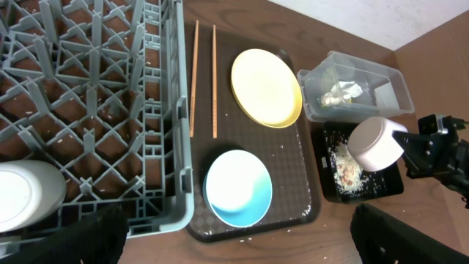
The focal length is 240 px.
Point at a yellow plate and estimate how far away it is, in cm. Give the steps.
Position in the image: (264, 83)
Endpoints: (236, 59), (296, 119)
Size in the image = √((296 − 236)² + (119 − 59)²) = 85 px
Actual size ≈ 18.3 cm
Depth = focal length × actual size / size in the image = 240 × 18.3 / 85 = 51.7 cm
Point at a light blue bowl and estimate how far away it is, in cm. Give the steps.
Position in the image: (237, 182)
Endpoints: (214, 213), (263, 164)
Size in the image = √((263 − 214)² + (213 − 164)²) = 69 px
Actual size ≈ 11.4 cm
Depth = focal length × actual size / size in the image = 240 × 11.4 / 69 = 39.7 cm
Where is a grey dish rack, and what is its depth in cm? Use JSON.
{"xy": [106, 99], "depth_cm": 35.2}
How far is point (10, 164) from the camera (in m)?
0.208
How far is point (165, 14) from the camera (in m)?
0.408
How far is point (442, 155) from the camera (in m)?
0.411
